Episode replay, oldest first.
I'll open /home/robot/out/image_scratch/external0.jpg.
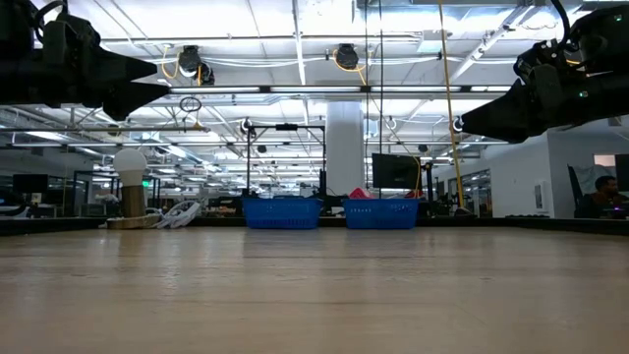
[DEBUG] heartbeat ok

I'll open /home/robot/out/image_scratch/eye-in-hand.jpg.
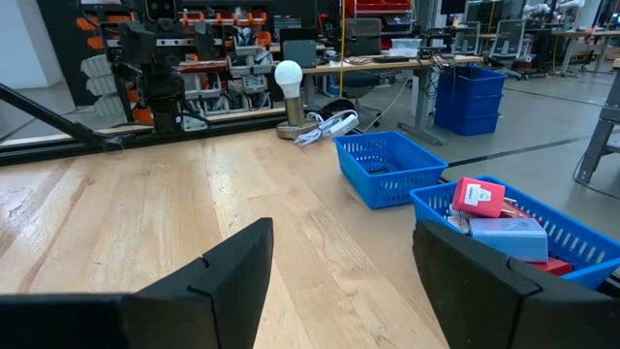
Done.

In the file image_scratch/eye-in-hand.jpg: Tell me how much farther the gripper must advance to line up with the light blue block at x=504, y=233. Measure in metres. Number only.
0.134
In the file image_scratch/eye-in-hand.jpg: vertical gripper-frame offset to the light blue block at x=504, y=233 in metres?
down 0.082
